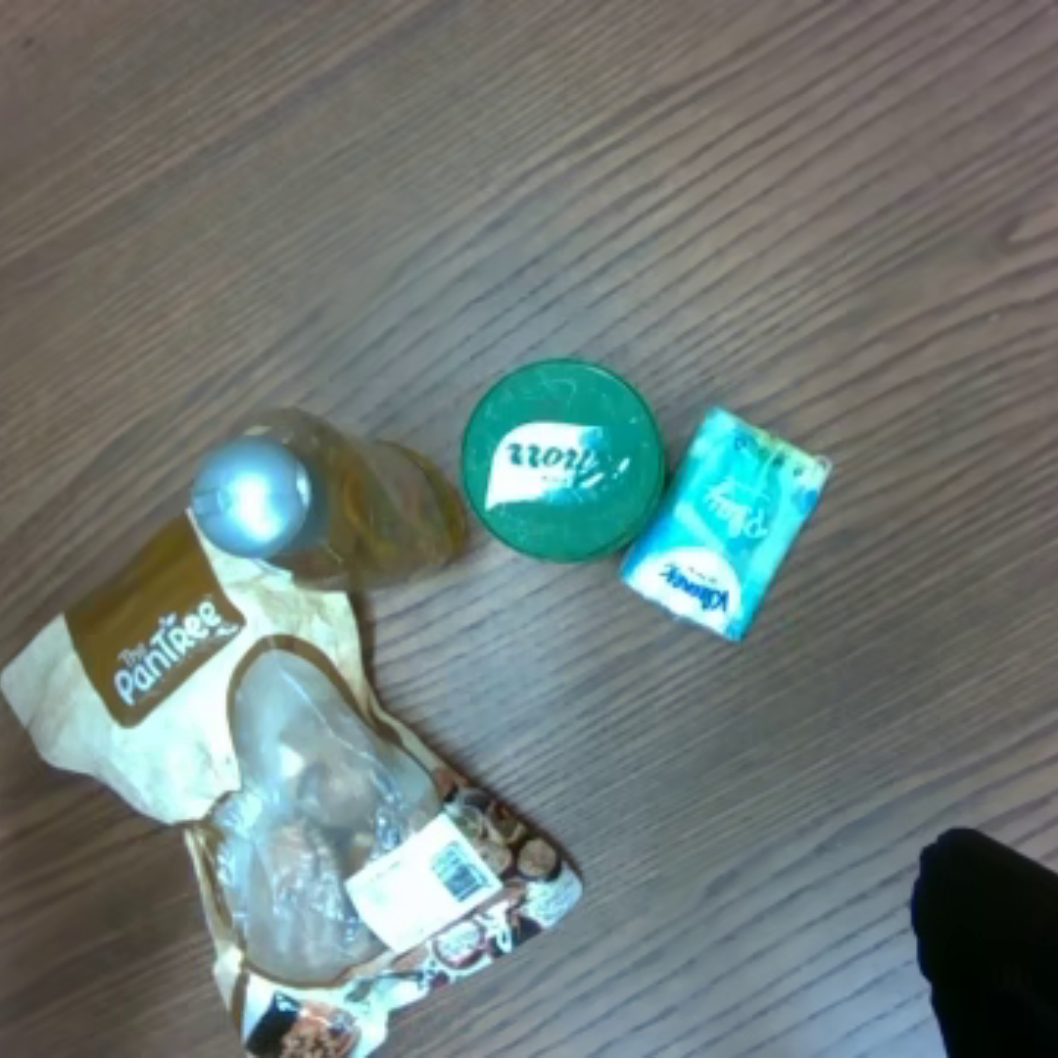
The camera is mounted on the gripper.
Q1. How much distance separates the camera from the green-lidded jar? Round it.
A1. 12in

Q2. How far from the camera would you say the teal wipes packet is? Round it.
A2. 14in

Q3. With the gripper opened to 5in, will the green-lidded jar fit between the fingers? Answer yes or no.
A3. yes

